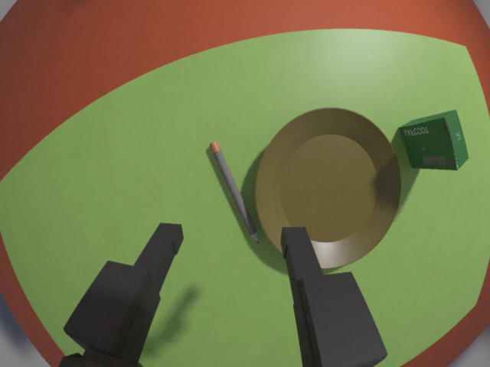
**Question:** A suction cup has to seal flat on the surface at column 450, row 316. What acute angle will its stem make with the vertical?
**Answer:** about 0°

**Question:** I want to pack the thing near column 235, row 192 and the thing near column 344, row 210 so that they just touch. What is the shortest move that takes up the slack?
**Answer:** about 18 millimetres

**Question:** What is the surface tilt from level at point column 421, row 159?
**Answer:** about 90°

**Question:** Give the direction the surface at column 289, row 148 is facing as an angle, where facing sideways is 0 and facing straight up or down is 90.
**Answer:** about 59°

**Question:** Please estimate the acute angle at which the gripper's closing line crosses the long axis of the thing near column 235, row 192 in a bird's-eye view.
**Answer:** about 65°

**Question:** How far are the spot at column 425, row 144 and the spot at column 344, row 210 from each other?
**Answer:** about 148 millimetres

